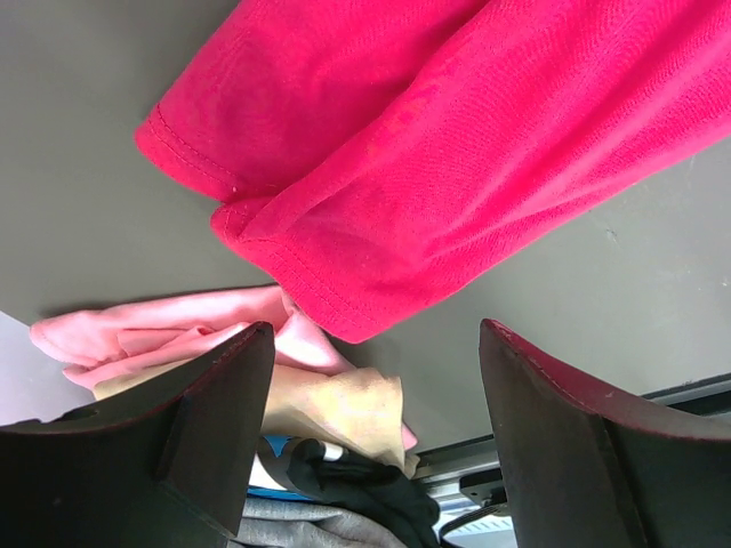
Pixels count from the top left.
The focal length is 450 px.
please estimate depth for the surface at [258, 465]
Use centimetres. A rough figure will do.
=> That's 23 centimetres.
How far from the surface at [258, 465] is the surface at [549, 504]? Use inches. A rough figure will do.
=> 7 inches or so.
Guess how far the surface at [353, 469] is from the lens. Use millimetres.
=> Close to 258 millimetres.
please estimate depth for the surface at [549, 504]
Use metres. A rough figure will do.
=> The depth is 0.09 metres.
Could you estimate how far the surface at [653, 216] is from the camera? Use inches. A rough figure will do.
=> The camera is 8 inches from the surface at [653, 216].
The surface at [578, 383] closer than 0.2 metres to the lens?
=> yes
